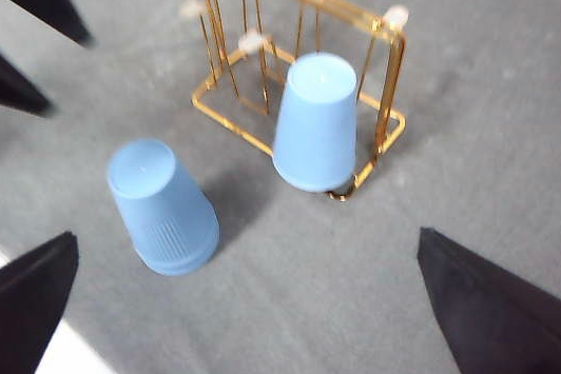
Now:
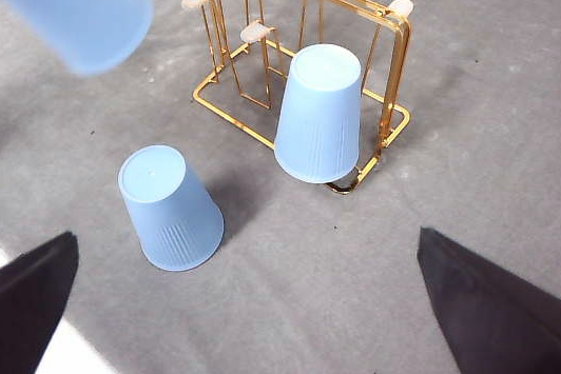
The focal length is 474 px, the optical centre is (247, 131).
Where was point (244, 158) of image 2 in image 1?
[242, 164]
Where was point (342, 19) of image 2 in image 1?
[339, 25]
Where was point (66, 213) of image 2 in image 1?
[68, 219]
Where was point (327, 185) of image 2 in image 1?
[324, 193]
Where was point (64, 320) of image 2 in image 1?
[66, 324]
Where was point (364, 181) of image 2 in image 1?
[360, 188]
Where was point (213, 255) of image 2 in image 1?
[211, 260]
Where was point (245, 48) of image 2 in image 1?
[243, 56]
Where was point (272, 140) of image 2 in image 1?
[271, 147]
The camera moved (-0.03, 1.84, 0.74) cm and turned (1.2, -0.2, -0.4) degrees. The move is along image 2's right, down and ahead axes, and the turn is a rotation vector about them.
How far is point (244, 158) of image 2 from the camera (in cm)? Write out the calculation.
Same point in image 1: (242, 164)
Lens distortion: small
Corrected for the turn = (242, 164) rotated by (-1.2, 0.2, 0.4) degrees = (243, 174)
Shift in y = 174 − 158 = 16 px
Pixels from centre = 174 − 131 = 43 px
Depth = (focal length × move down − pixels from centre × move ahead) ÷ shift = (474 × 1.84 − 43 × 0.74) ÷ 16 = (872.16 − 31.82) ÷ 16 = 840.34 ÷ 16 = 52.5 cm
